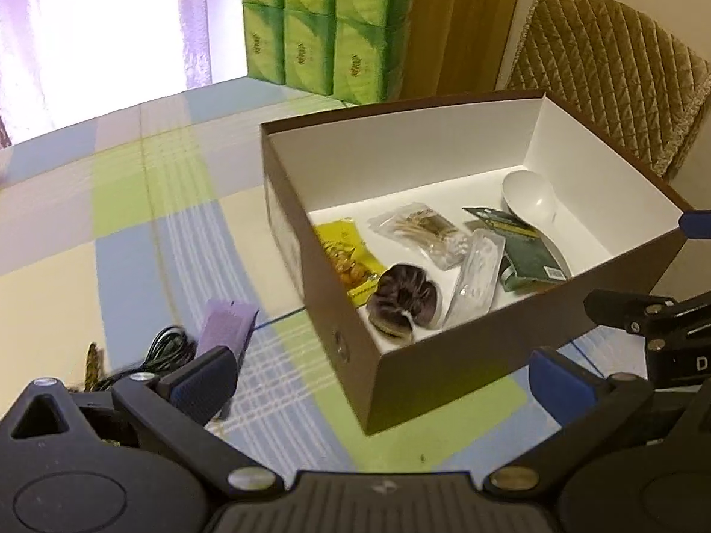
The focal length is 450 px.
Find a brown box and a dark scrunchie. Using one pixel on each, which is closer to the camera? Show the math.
Brown box: at (444, 153), depth ≈ 49.6 cm
Dark scrunchie: at (404, 289), depth ≈ 36.6 cm
Comparison: 36.6 < 49.6
Closer: dark scrunchie
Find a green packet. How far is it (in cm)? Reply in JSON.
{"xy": [528, 264], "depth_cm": 40.6}
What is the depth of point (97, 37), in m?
1.101
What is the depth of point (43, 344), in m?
0.310
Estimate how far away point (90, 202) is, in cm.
43.9
